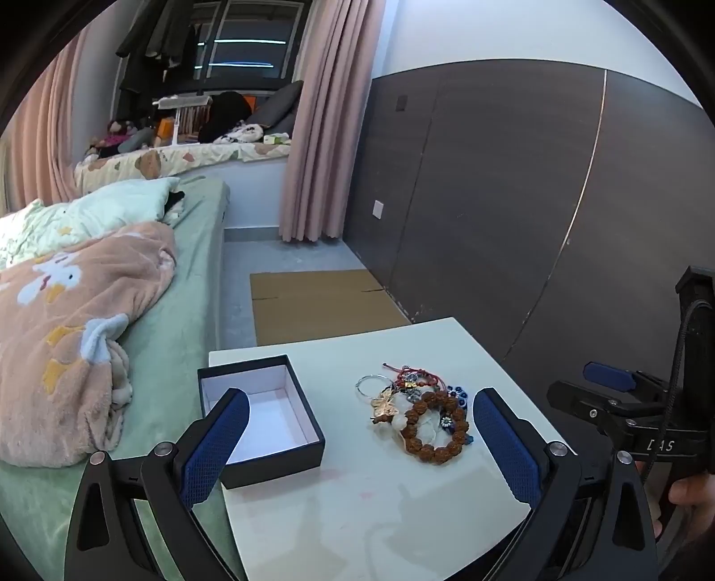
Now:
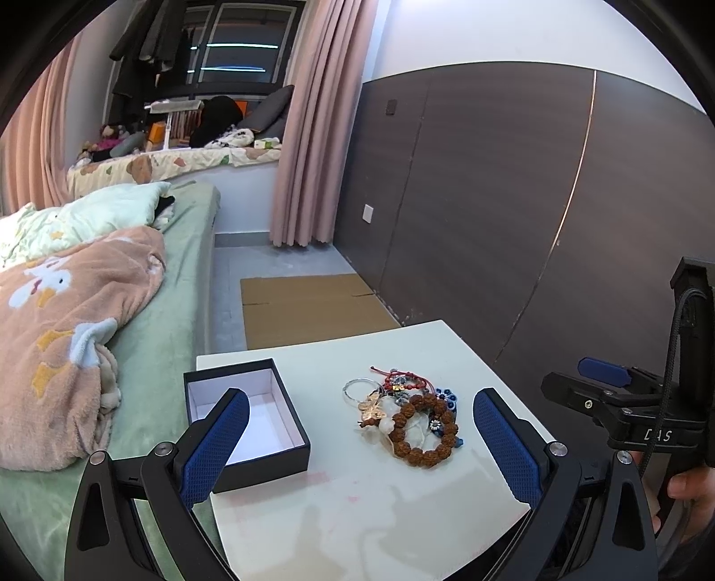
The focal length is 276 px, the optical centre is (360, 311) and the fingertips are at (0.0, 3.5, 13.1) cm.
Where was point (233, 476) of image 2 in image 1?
[246, 472]
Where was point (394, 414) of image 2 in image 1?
[406, 410]
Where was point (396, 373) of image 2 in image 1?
[408, 370]
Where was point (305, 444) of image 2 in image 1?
[320, 441]
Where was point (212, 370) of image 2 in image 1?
[226, 366]
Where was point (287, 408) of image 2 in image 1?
[301, 404]
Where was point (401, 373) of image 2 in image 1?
[413, 370]
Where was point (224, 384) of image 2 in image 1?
[234, 381]
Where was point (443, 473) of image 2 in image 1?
[453, 470]
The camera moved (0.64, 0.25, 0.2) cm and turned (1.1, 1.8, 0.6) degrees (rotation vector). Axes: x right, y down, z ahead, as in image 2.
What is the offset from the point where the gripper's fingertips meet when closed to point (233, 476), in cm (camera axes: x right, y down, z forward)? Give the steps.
Same point in image 1: (246, 472)
Lens distortion: too large to triangulate
Depth ≈ 19.2 cm
Right of the camera ≈ -11.1 cm
Down from the camera ≈ 14.5 cm
Offset = (right, down, depth) − fingertips = (-11.1, 14.5, 19.2) − (0.0, 3.5, 13.1) = (-11.1, 11.0, 6.1) cm
Between the fingers? no
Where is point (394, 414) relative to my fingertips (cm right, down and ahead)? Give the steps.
Same point in image 1: (406, 410)
Lens distortion: small
Corrected for the turn = (406, 410) rotated by (-1.1, -1.8, -0.6) degrees = (398, 415)
Disparity in x = 398 − 394 = 4 px, too small to triangulate
Depth ≈ 32.2 cm
Right of the camera ≈ 4.2 cm
Down from the camera ≈ 12.7 cm
Offset = (right, down, depth) − fingertips = (4.2, 12.7, 32.2) − (0.0, 3.5, 13.1) = (4.2, 9.2, 19.1) cm
Between the fingers? no
